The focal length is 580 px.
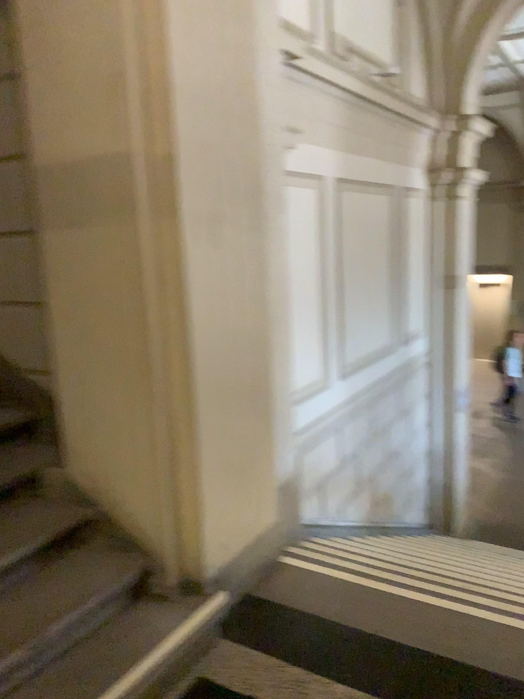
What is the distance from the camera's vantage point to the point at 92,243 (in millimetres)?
2160

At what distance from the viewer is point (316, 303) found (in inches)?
153

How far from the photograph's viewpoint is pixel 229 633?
2.25 metres

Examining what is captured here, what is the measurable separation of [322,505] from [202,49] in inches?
123

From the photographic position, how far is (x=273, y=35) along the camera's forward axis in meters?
2.74

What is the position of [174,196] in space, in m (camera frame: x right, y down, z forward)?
(-0.31, -0.53, 2.05)

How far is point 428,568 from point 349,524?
1.59 meters

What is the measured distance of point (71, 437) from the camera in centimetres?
244

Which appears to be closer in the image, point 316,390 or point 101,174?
point 101,174

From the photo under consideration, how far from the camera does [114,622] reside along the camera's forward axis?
213 centimetres

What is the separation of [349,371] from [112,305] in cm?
265

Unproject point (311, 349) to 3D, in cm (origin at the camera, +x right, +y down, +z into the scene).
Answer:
(32, 1, 386)

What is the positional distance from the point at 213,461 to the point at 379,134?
11.6 feet

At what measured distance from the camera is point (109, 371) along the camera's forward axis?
2.24 meters

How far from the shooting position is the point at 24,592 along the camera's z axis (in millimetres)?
2104

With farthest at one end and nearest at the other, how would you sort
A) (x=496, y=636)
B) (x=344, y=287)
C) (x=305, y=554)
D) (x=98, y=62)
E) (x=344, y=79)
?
(x=344, y=287) > (x=344, y=79) > (x=305, y=554) > (x=496, y=636) > (x=98, y=62)

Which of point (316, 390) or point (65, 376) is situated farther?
point (316, 390)

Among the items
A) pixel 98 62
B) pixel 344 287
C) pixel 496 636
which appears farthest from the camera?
pixel 344 287

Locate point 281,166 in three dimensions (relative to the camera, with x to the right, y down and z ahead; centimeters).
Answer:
(9, -93, 300)

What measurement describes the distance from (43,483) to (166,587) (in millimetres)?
689

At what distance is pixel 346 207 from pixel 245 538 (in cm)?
264

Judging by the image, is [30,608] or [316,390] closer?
[30,608]

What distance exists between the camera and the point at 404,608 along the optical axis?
2.31 meters
